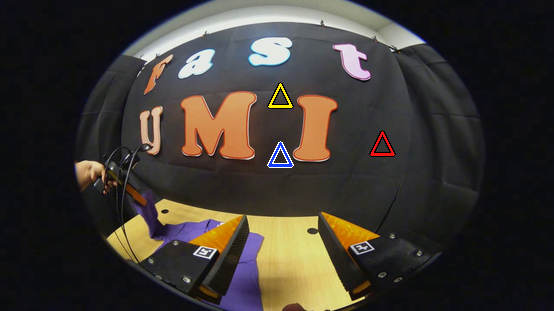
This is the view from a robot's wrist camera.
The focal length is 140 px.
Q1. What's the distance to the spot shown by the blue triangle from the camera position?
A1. approx. 0.566 m

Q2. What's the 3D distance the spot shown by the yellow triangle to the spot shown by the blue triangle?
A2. approx. 0.266 m

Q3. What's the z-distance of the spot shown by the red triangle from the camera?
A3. approx. 0.549 m

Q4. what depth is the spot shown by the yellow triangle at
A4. approx. 0.483 m

